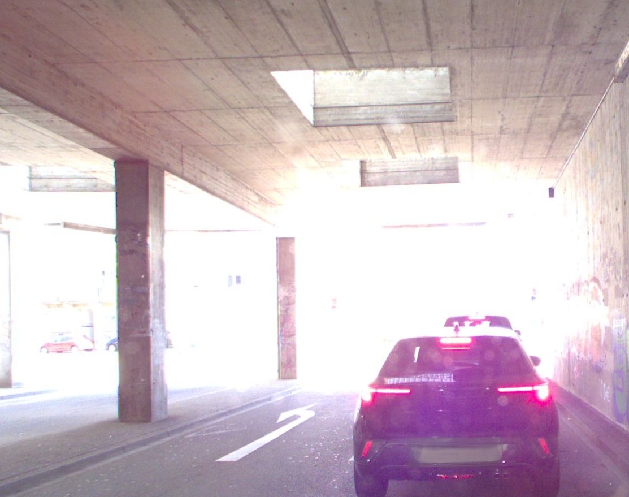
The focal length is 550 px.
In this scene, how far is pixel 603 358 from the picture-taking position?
758 centimetres

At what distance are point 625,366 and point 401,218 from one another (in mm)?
10729

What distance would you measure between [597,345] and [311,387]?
824cm

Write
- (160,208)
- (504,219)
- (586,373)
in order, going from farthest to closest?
(504,219) → (160,208) → (586,373)

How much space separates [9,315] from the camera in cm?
1873

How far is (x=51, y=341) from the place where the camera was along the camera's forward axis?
52.1 meters

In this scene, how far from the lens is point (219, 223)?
1834 cm

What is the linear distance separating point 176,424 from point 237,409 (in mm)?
1867

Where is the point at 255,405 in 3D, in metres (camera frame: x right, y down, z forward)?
(-1.06, 3.10, 11.43)

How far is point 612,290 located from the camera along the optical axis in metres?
7.14

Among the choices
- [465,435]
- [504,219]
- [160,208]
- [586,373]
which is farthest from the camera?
[504,219]

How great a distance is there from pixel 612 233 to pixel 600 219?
0.87 meters

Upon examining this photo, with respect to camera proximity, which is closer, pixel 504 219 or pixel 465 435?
pixel 465 435

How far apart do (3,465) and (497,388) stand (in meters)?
5.47

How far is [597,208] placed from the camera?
8057 millimetres

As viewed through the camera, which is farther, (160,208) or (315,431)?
(160,208)

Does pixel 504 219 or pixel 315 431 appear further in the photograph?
pixel 504 219

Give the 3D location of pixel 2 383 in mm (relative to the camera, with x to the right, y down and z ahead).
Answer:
(-8349, 3956, 18448)

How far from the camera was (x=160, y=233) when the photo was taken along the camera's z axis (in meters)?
10.1

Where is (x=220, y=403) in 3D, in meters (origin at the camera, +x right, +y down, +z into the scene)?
(-1.67, 2.98, 11.25)

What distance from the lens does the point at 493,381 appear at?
13.5ft

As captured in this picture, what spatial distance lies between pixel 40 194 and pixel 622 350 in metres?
13.9

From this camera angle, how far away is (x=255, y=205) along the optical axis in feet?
45.9
